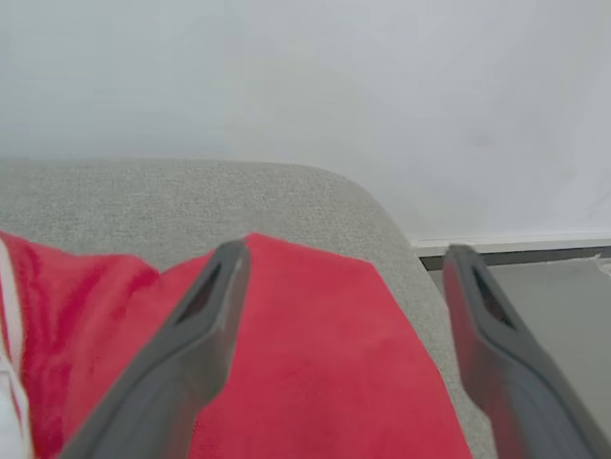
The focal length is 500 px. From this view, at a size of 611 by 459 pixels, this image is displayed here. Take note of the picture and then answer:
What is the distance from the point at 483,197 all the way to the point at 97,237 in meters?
0.577

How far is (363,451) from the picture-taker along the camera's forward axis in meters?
0.222

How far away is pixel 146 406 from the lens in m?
0.073

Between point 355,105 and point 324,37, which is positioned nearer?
point 324,37

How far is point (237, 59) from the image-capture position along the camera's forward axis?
0.478 meters

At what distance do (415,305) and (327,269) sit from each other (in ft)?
0.263

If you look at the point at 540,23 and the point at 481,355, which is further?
the point at 540,23

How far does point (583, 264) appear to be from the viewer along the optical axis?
3.097ft

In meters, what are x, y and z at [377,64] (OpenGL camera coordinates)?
(0.077, 0.175, -0.515)

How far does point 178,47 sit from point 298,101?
13.5cm

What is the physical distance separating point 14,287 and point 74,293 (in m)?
0.024

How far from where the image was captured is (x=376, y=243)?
0.369 metres

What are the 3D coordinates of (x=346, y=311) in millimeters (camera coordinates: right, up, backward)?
(22, -44, -272)

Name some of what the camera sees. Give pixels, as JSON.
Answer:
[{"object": "folded red-and-white garment", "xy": [314, 388]}]

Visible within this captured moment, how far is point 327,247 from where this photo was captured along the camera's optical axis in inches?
13.74

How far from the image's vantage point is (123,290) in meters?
0.240

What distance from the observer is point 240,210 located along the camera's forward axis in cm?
35.6

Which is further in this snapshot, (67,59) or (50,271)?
(67,59)
